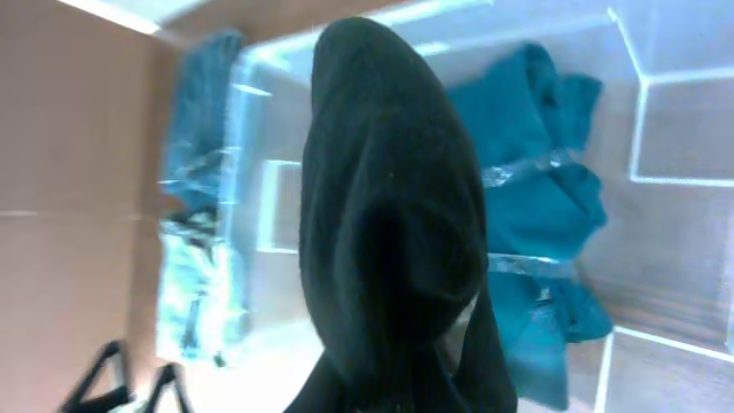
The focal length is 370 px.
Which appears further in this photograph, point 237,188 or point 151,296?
point 151,296

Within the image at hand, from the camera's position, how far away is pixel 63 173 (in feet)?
2.48

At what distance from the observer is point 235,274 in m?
0.35

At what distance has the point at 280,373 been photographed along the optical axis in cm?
46.9

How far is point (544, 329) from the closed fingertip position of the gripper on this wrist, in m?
0.18

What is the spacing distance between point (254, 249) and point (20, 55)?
2.326ft

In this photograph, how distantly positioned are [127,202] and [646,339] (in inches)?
37.45

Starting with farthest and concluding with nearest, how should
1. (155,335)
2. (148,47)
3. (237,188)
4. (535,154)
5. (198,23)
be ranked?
(148,47), (155,335), (198,23), (237,188), (535,154)

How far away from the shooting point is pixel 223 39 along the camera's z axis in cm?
52.1

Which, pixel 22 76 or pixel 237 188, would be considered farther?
pixel 22 76

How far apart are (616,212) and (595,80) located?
0.303 feet

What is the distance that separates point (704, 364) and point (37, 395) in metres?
1.07

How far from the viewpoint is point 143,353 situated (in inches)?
30.16

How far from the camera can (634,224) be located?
0.25 m

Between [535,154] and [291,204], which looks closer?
[535,154]

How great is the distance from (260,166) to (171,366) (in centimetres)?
21.3

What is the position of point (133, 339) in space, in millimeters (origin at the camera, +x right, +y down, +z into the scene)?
(-502, 293, 805)

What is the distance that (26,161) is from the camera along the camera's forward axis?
713mm

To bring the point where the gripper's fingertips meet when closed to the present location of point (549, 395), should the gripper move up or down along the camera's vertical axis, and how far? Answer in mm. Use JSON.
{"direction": "down", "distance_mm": 87}

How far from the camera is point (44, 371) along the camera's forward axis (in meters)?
0.77

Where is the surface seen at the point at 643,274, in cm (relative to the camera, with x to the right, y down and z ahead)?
(18.7, 4.7, 24.6)

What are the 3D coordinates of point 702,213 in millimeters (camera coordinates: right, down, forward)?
(211, 6, 230)

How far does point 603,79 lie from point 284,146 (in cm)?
27.4

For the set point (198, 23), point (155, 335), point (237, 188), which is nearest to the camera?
point (237, 188)

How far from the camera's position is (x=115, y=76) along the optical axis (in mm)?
806

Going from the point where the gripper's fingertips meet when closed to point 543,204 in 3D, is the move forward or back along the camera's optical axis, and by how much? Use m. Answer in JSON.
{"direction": "forward", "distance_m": 0.134}

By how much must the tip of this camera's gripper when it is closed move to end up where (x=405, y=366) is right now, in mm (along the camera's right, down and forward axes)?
(8, -5, -25)
